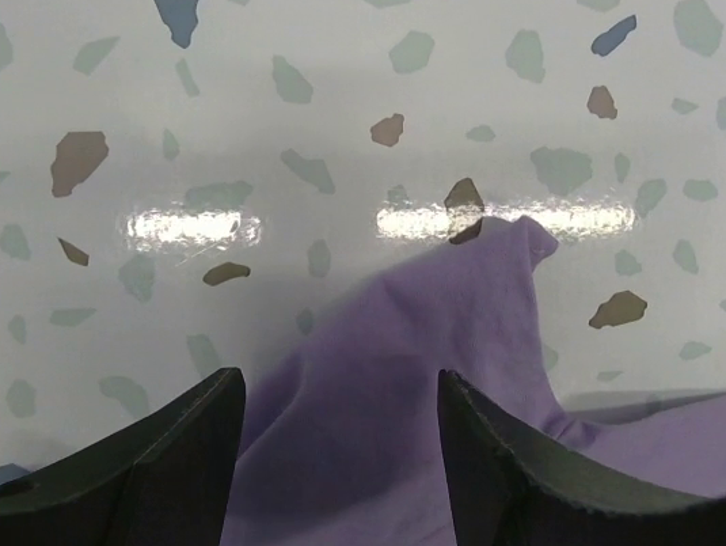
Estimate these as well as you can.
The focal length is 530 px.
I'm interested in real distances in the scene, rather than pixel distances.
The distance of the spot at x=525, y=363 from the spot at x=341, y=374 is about 5.9 cm.
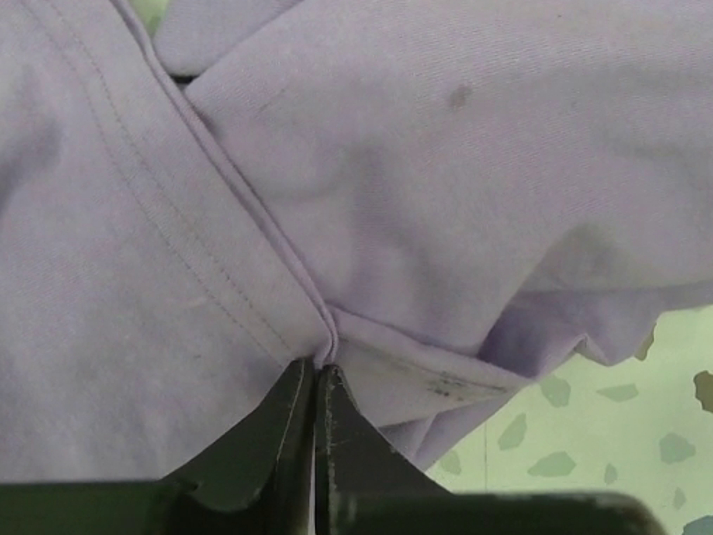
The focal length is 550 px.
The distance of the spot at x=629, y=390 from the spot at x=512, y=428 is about 4.4 cm.
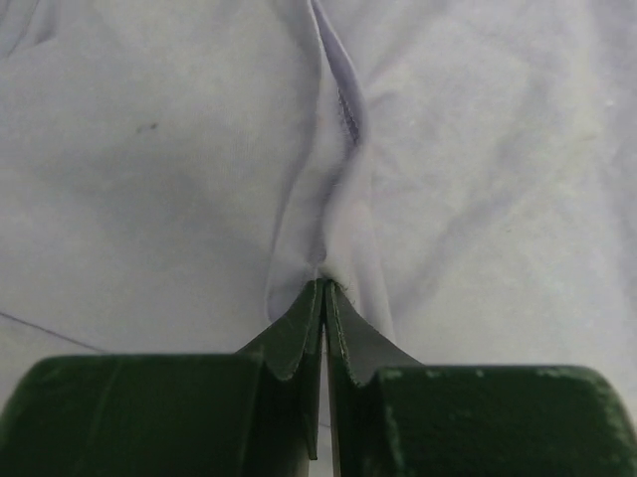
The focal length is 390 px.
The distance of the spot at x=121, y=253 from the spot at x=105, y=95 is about 6.1 cm.
